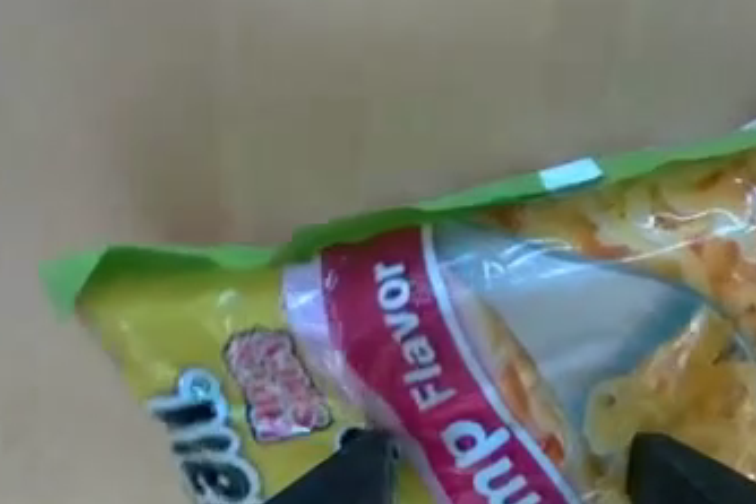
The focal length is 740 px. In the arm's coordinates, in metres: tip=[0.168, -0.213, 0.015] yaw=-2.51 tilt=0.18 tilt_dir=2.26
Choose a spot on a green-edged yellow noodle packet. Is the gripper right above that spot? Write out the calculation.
Green-edged yellow noodle packet: at (594, 369)
Where the gripper would land: (511, 458)
Error right in the image ≈ 0.011 m
Error up in the image ≈ 0.015 m
Image right, in the arm's axes = (cos(yaw), sin(yaw)) = (cos(-2.51), sin(-2.51)) = (-0.807, -0.590)
Image up, in the arm's axes = (-sin(yaw), cos(yaw)) = (0.590, -0.807)
Move = error right × image right + error up × image up = 0.011 × (-0.807, -0.590) + 0.015 × (0.590, -0.807) = (0.000, -0.019) m
Target = tip + move = (0.168, -0.213) + (0.000, -0.019) = (0.168, -0.232) m
Length of the move = √(0.000² + (-0.019)²) = 0.019 m
Lined up (within 0.02 m)? 0.019 < 0.02, so yes
